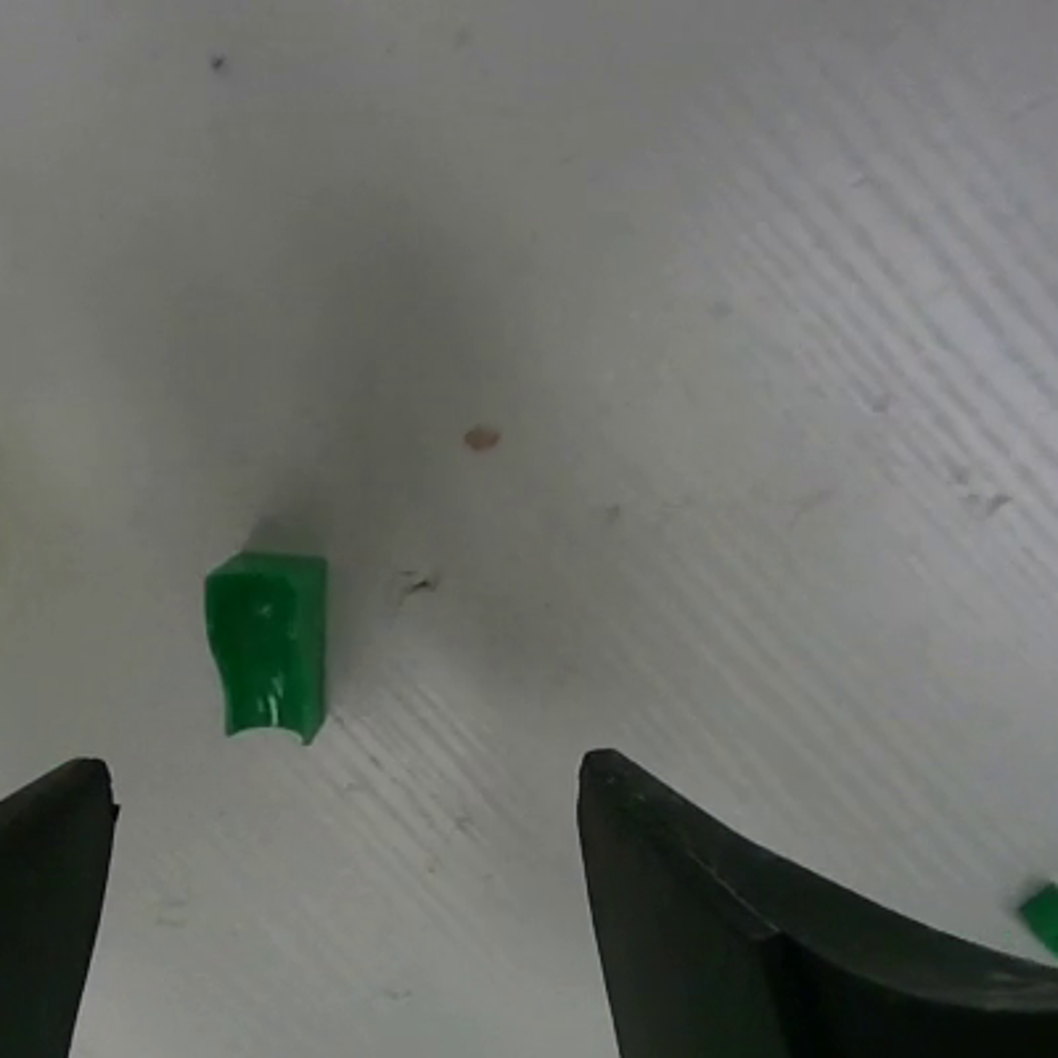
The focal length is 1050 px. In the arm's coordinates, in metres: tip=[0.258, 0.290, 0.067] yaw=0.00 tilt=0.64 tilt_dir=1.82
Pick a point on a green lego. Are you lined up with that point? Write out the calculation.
Green lego: at (265, 601)
Where the gripper would land if lowered vertically: (391, 695)
Error right in the picture ≈ -0.017 m
Error up in the picture ≈ 0.020 m
Picture right, in the arm's axes = (cos(yaw), sin(yaw)) = (cos(0.00), sin(0.00)) = (1.000, 0.000)
Picture up, in the arm's axes = (-sin(yaw), cos(yaw)) = (0.000, 1.000)
Move = error right · picture right + error up · picture up = -0.017 · (1.000, 0.000) + 0.020 · (0.000, 1.000) = (-0.017, 0.020) m
New position = tip + move = (0.258, 0.290) + (-0.017, 0.020) = (0.241, 0.310) m
Distance to move = √((-0.017)² + 0.020²) = 0.026 m
Lined up (within 0.02 m)? 0.026 ≥ 0.02, so no
